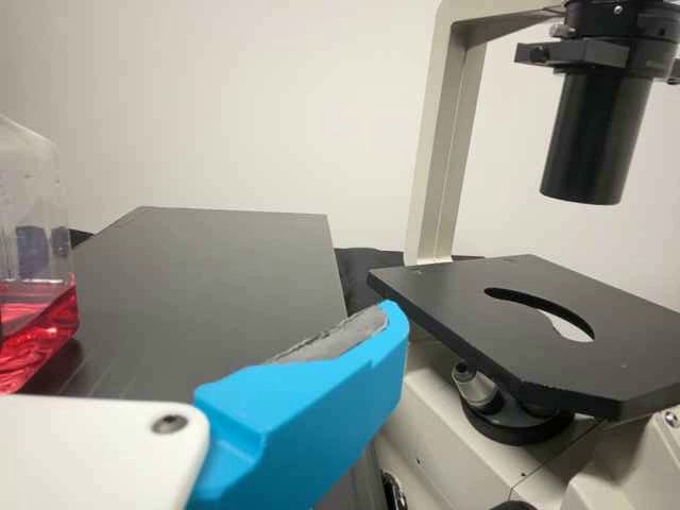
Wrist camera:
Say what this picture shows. A blue gripper finger is in front of a microscope with a black stage, with a clear container of red liquid at the left edge.
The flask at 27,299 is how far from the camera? 234 millimetres
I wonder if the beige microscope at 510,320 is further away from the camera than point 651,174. No
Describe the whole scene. A beige microscope with a black stage and a dark cylinder above it stands on the right, against a plain pale wall. On the left, a clear container partly filled with red liquid sits by a flat dark grey surface. A white and blue gripper part reaches in from the bottom of the view.
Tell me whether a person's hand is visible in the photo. No, no hand is visible.
